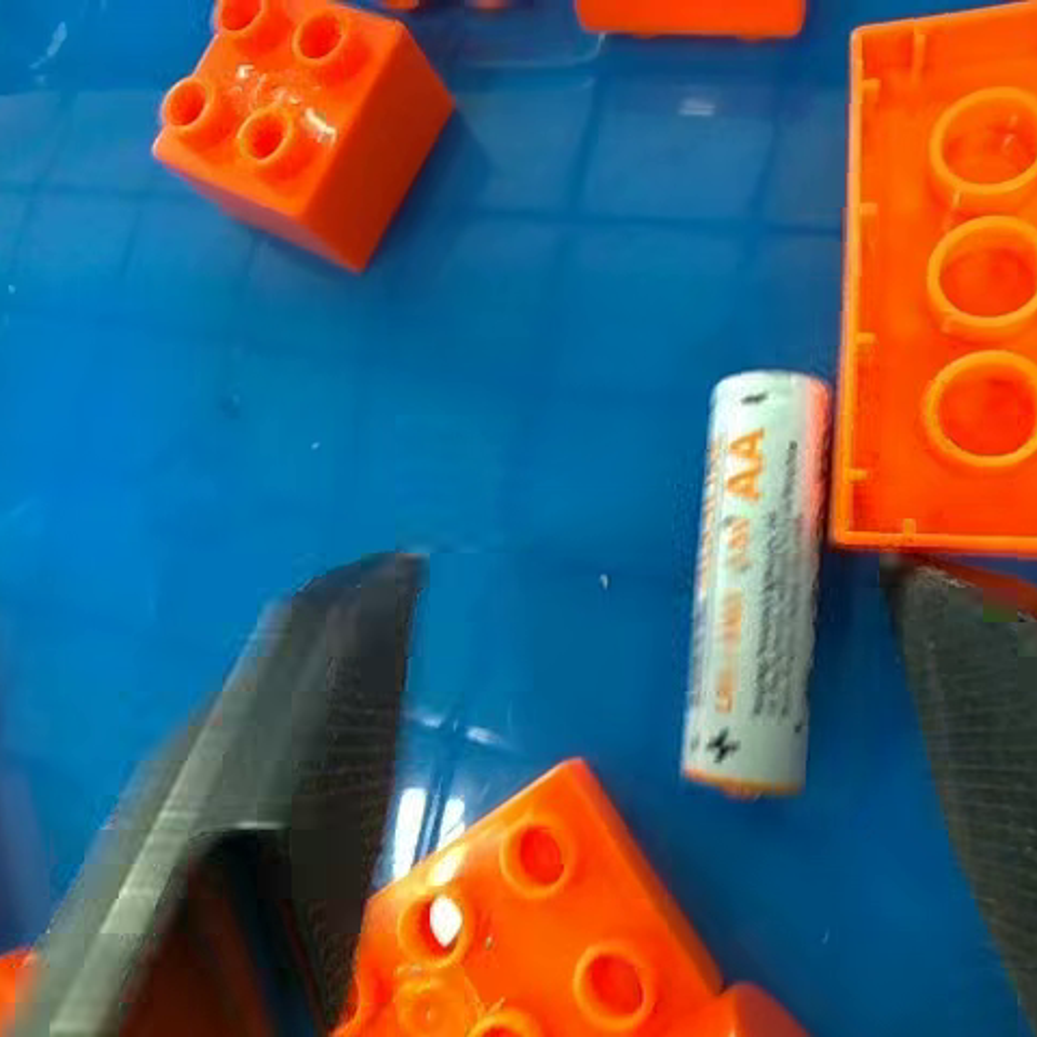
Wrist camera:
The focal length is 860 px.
Measured from the camera, what are the coordinates of the battery along x right, y down, z forward? Please use cm. (2.7, 0.7, 9.9)
